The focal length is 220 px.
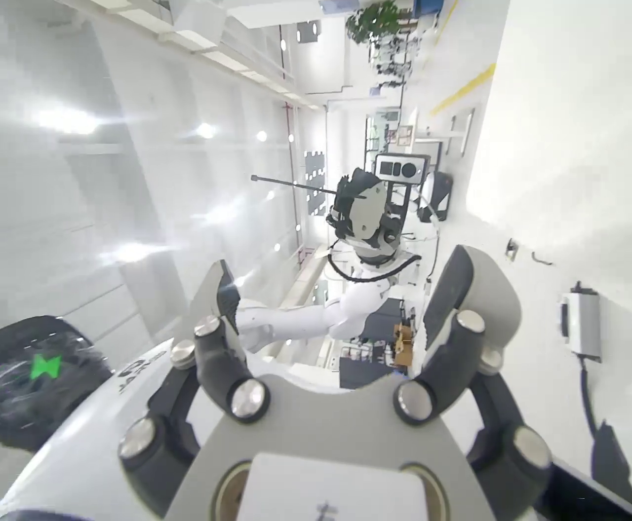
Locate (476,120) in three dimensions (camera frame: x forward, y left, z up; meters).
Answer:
(2.248, -1.449, 1.263)

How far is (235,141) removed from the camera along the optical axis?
5.19 metres

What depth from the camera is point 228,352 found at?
0.08m

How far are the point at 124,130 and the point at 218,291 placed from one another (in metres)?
4.37

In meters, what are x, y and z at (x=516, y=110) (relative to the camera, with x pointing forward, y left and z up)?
(0.424, -0.349, 0.257)

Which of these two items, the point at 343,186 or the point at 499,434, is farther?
the point at 343,186

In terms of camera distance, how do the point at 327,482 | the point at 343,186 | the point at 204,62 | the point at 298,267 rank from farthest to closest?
the point at 298,267 → the point at 204,62 → the point at 343,186 → the point at 327,482

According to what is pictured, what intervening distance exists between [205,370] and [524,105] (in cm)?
58.8

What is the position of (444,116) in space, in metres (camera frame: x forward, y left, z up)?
(3.329, -1.655, 1.933)

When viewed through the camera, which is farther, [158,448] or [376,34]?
[376,34]

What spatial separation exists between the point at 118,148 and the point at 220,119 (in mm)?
2350

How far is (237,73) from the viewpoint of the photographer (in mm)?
4943

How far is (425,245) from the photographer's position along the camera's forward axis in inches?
145.75

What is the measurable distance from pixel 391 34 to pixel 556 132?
6957 millimetres

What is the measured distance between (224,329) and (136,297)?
4.62 meters

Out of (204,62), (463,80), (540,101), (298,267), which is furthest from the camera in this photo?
(298,267)

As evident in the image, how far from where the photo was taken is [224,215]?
4.90 m

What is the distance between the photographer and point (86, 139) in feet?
8.82

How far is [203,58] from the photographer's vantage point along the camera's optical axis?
4.06 metres

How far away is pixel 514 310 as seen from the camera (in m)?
0.08

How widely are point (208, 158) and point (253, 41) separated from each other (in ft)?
9.94

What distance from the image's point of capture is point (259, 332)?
54.6 centimetres
